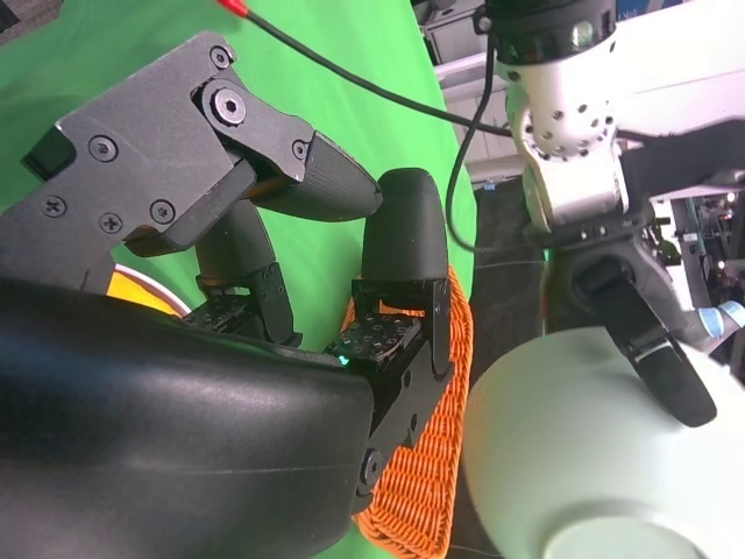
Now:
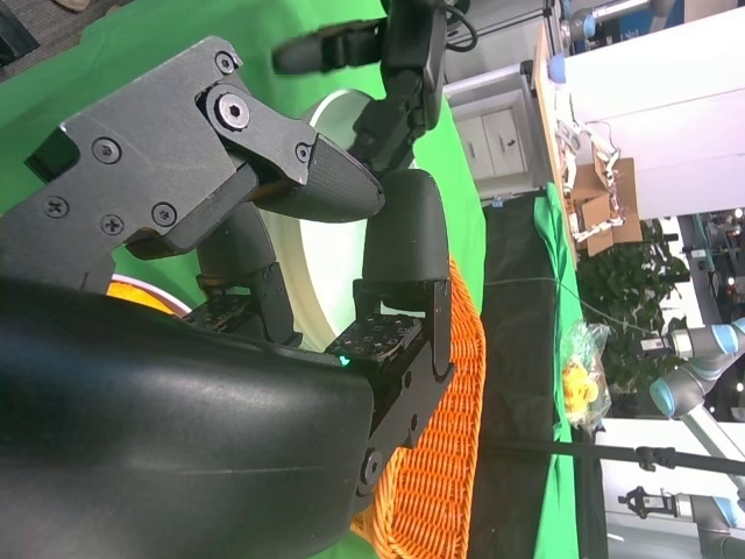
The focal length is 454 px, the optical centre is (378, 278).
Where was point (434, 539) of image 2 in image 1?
[420, 517]
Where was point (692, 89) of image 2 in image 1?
[687, 71]
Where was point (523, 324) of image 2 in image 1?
[513, 307]
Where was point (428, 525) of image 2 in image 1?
[414, 503]
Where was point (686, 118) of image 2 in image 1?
[680, 100]
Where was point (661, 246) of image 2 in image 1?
[653, 229]
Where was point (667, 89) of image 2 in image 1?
[662, 71]
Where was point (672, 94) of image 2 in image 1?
[667, 77]
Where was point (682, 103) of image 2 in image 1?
[677, 85]
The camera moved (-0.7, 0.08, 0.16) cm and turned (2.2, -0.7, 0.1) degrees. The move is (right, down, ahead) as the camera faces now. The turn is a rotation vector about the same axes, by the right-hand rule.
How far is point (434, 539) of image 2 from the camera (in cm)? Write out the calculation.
In image 1: (420, 517)
Lens distortion: small
With the camera's turn undone = (420, 517) rotated by (-2.2, 0.7, -0.1) degrees = (427, 540)
Shift in x = 427 - 434 = -7 px, too small to triangulate
Estimated depth ~ 41.5 cm
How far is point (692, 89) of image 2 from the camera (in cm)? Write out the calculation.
In image 1: (687, 71)
Lens distortion: small
With the camera's turn undone = (687, 71) rotated by (-2.2, 0.7, -0.1) degrees = (690, 90)
Shift in x = 690 - 692 = -2 px, too small to triangulate
Estimated depth ~ 211.4 cm
